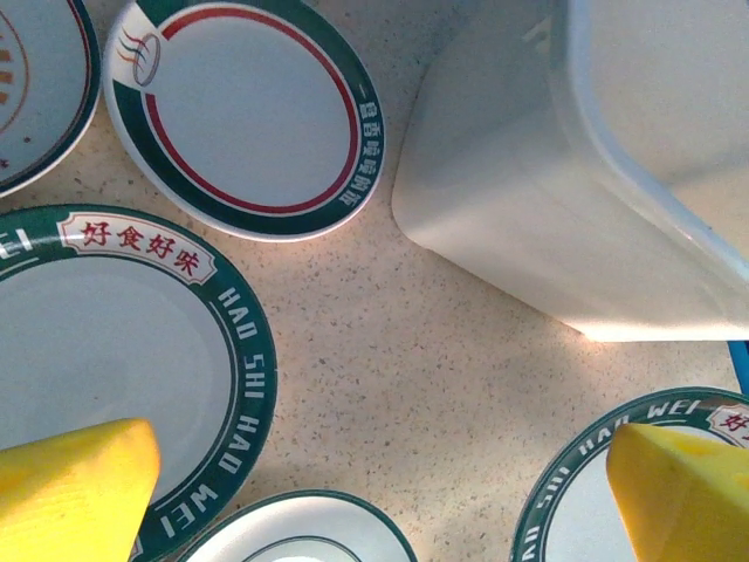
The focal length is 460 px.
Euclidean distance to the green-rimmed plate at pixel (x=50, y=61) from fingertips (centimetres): 27.2
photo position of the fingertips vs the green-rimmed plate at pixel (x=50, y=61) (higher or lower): lower
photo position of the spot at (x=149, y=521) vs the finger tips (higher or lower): lower
